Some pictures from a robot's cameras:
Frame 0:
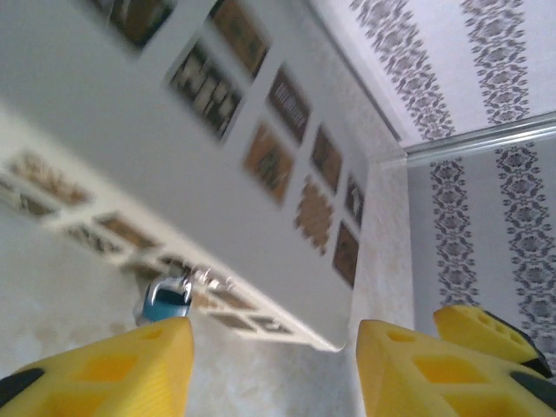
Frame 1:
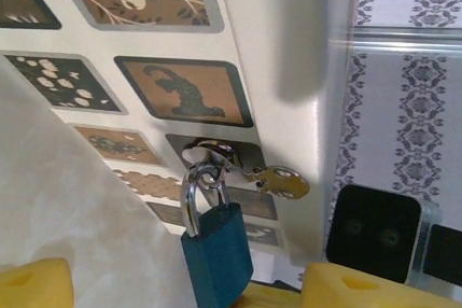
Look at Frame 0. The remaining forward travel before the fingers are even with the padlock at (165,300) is seventy-six millimetres.
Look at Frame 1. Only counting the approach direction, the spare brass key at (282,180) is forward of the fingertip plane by thirty-eight millimetres.
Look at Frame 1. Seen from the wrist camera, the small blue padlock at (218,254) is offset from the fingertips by nine millimetres to the right.
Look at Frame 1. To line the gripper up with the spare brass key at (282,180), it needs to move twenty-nine millimetres to the right.
